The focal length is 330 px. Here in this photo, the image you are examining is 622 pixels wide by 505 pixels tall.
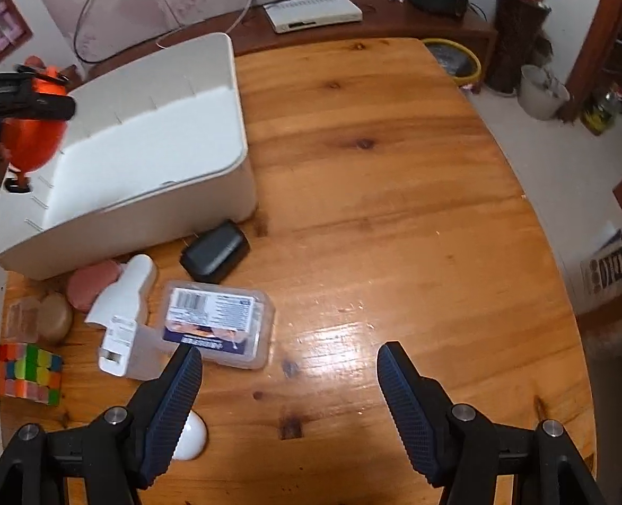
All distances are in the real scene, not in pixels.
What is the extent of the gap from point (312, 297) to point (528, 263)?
0.212 m

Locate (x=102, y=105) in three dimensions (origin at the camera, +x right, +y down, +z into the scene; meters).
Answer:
(-0.283, -0.207, 0.351)

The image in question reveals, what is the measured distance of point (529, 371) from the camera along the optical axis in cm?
22.4

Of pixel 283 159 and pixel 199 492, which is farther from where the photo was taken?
pixel 283 159

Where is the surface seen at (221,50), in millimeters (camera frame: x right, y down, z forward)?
(-105, -252, 337)

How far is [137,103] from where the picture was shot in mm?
370

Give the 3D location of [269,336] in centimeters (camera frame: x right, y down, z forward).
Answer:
(-3.3, 6.8, 25.6)

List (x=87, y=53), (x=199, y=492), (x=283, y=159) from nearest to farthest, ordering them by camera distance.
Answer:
(x=199, y=492)
(x=283, y=159)
(x=87, y=53)

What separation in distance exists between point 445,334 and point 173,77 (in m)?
0.427

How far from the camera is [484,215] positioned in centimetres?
29.0

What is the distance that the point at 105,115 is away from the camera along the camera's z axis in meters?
0.365

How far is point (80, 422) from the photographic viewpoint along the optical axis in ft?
0.736

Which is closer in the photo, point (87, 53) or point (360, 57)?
point (360, 57)

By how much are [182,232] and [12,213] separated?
0.798 ft

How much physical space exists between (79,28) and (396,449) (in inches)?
65.47

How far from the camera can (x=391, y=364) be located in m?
0.094

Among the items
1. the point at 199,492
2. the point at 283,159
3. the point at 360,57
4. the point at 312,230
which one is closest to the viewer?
the point at 199,492

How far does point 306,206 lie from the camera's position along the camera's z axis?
0.304m

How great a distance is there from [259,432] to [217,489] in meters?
0.064

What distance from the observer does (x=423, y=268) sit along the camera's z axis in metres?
0.271

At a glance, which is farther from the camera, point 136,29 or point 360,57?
point 136,29

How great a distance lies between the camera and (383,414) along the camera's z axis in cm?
22.5

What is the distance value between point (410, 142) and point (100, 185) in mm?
370
